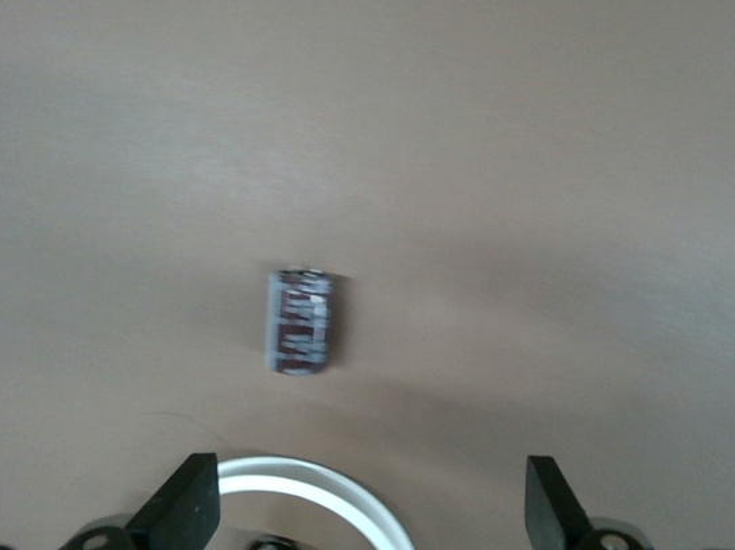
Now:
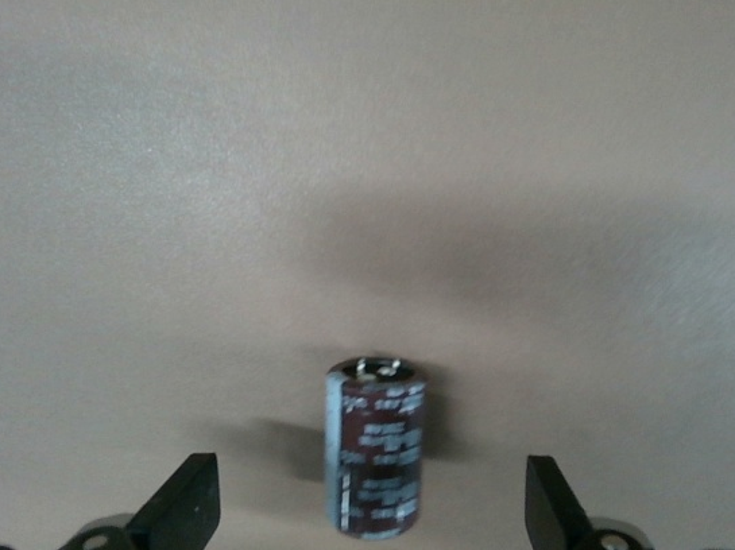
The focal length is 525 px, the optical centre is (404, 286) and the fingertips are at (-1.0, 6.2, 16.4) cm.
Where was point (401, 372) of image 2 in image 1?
[319, 276]
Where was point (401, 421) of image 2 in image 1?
[314, 296]
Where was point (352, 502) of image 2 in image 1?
[280, 348]
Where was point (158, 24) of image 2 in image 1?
[155, 57]
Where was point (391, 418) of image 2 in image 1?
[308, 294]
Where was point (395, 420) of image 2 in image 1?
[310, 295]
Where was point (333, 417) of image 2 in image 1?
[272, 295]
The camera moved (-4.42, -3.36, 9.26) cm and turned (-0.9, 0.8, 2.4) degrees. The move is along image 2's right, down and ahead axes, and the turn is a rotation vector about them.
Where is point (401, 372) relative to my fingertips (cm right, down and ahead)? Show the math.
Match in image 1: (319, 276)
Lens distortion: small
With the camera's turn undone = (319, 276) rotated by (0.9, -0.8, -2.4) degrees = (311, 271)
Parallax in y = 271 - 372 = -101 px
Pixels from centre = 271 - 286 = -15 px
Depth = (focal length * move down - pixels from centre * move ahead) / parallax = (525 * (-3.36) - (-15) * 9.26) / (-101) = (-1764 - (-138.9)) / (-101) = -1625.1 / (-101) = 16.1 cm
Right of the camera = (x - centre x) * depth / focal length = (401 - 404) * 16.1 / 525 = -0.1 cm
Down from the camera = (y - centre y) * depth / focal length = (372 - 286) * 16.1 / 525 = 2.6 cm
From the fingertips = (right, down, depth) - fingertips = (-0.1, 2.6, 16.1) - (-1.0, 6.2, 16.4) = (0.9, -3.6, -0.3) cm
Between the fingers? no
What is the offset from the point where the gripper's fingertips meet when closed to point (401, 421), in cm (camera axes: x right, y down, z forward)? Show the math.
Match in image 1: (314, 296)
Lens distortion: small
With the camera's turn undone = (314, 296) rotated by (0.9, -0.8, -2.4) degrees = (307, 292)
Parallax in y = 292 - 421 = -129 px
Pixels from centre = 292 - 286 = 6 px
Depth = (focal length * move down - pixels from centre * move ahead) / parallax = (525 * (-3.36) - 6 * 9.26) / (-129) = (-1764 - 55.56) / (-129) = -1819.56 / (-129) = 14.1 cm
Right of the camera = (x - centre x) * depth / focal length = (401 - 404) * 14.1 / 525 = -0.1 cm
Down from the camera = (y - centre y) * depth / focal length = (421 - 286) * 14.1 / 525 = 3.6 cm
From the fingertips = (right, down, depth) - fingertips = (-0.1, 3.6, 14.1) - (-1.0, 6.2, 16.4) = (0.9, -2.6, -2.3) cm
Between the fingers? no
